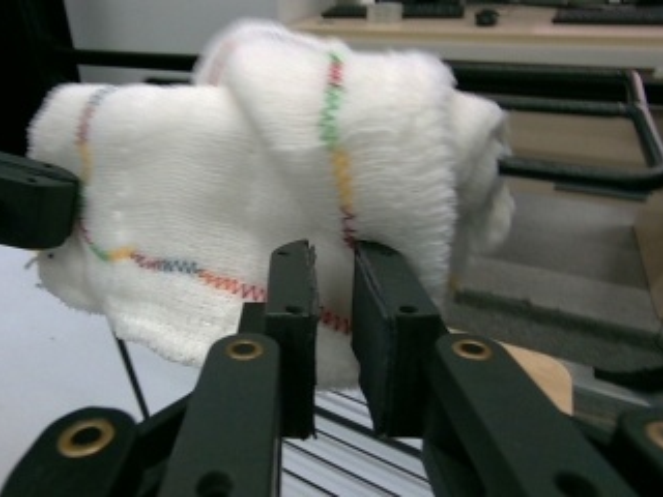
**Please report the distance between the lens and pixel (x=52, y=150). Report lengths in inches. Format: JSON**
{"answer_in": 5.8}

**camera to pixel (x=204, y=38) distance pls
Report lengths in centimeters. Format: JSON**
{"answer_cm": 141.1}

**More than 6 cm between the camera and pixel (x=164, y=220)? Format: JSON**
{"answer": true}

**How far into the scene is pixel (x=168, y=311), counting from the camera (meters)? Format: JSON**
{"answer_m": 0.143}

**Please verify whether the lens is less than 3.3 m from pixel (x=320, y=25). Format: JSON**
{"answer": true}

